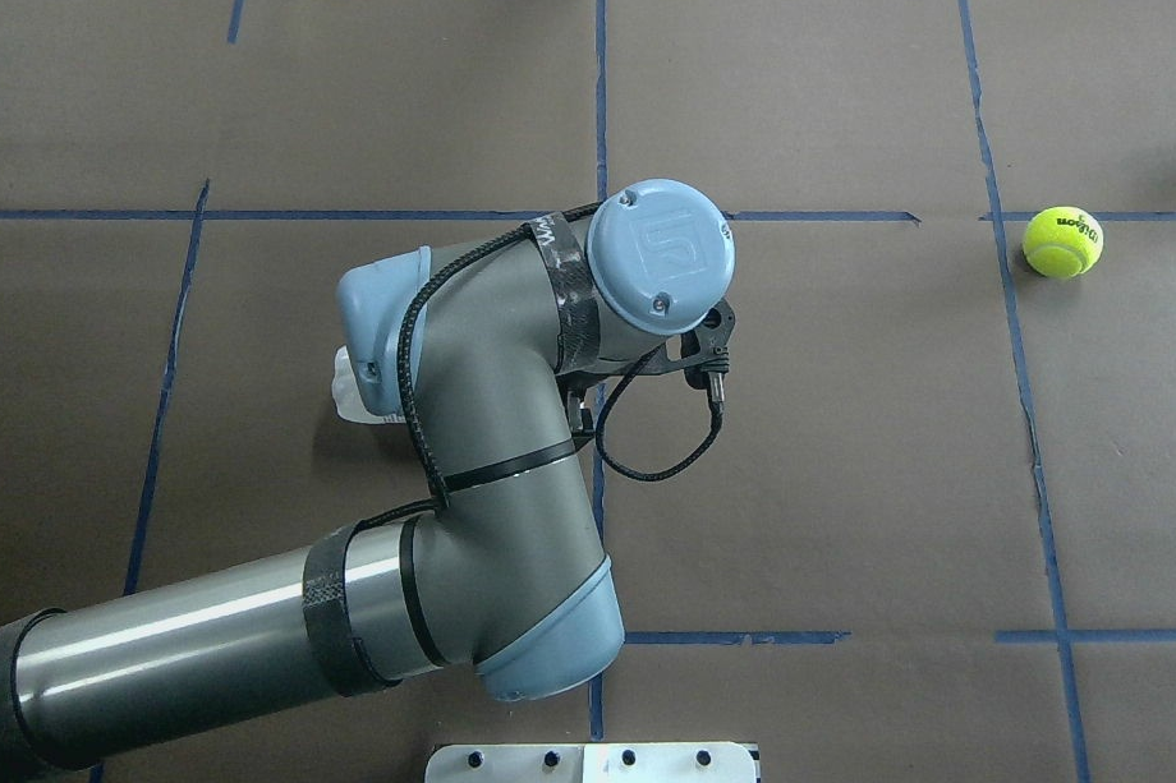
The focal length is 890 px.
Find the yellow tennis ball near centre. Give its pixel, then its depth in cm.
(1064, 243), 82.5 cm
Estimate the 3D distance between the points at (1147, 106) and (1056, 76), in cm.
9.6
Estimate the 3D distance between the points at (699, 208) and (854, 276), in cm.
47.5
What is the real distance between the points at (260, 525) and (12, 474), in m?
0.228
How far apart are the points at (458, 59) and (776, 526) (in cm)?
58.9
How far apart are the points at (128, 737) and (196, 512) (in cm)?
39.0
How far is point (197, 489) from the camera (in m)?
0.795
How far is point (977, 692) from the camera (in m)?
0.740
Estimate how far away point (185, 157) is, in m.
0.920
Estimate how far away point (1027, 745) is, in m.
0.730
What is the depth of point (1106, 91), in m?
0.952
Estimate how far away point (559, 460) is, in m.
0.431
